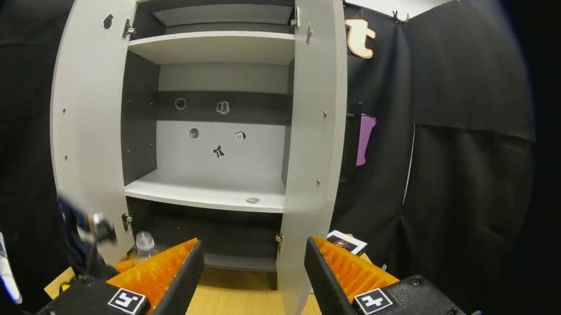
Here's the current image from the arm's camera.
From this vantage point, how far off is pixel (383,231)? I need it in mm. Roughly 1266 millimeters
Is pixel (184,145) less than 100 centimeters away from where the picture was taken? Yes
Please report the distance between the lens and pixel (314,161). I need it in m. Roughly 0.348 meters
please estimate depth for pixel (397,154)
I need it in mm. Roughly 1187 millimeters
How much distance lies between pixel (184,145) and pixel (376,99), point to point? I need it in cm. Roughly 99.0 centimeters
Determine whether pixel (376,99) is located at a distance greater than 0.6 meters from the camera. Yes
